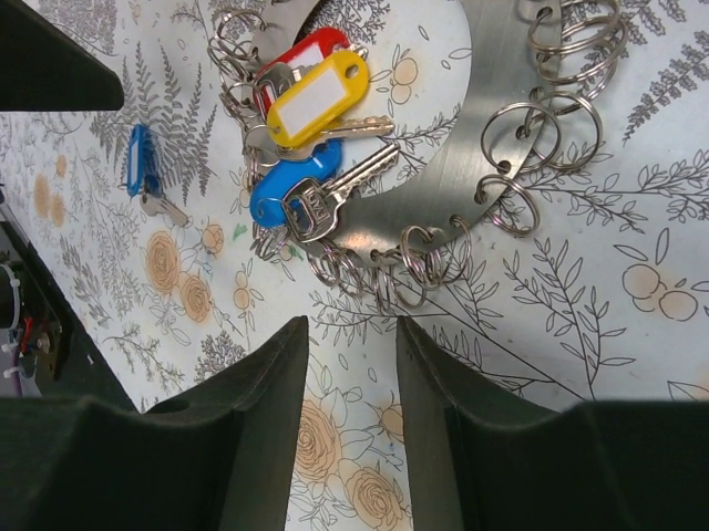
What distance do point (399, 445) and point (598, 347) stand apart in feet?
0.278

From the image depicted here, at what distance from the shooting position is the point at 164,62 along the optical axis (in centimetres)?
25.6

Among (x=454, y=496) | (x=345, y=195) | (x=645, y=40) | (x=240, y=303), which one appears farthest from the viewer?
(x=240, y=303)

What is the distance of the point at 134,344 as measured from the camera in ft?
0.996

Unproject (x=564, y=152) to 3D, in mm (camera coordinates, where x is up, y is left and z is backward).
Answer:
(35, -62, -129)

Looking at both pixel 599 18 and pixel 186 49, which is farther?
pixel 186 49

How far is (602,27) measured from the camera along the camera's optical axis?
12.0cm

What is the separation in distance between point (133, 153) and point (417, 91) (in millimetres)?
203

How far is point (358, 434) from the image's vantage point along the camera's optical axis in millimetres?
185

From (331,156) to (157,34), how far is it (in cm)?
16.7

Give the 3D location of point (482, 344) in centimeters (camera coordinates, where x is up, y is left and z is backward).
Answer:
(-2.5, -4.4, -14.9)

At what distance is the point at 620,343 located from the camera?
123mm

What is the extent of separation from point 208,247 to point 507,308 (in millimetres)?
166

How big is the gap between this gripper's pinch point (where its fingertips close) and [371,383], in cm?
4.1

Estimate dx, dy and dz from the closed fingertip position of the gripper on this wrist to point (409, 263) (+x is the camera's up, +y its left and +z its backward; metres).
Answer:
(0.022, -0.021, -0.010)

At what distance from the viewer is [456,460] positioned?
0.059 metres

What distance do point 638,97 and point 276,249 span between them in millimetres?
151

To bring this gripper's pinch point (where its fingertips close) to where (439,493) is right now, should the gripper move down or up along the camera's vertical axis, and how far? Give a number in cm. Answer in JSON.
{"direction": "down", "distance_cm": 1.8}

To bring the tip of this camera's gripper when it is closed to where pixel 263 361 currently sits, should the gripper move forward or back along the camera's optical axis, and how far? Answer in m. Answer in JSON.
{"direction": "back", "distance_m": 0.049}

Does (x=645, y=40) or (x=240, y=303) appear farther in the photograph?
(x=240, y=303)

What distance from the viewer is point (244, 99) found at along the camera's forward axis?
0.204 meters

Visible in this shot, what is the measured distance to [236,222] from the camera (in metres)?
0.225

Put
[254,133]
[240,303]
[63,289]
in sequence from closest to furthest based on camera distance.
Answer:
[254,133], [240,303], [63,289]

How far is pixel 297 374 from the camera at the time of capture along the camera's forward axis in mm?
120

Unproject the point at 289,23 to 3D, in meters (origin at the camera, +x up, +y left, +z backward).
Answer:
(0.107, 0.028, -0.187)

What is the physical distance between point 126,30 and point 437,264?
0.267m

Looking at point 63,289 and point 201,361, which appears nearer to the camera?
point 201,361
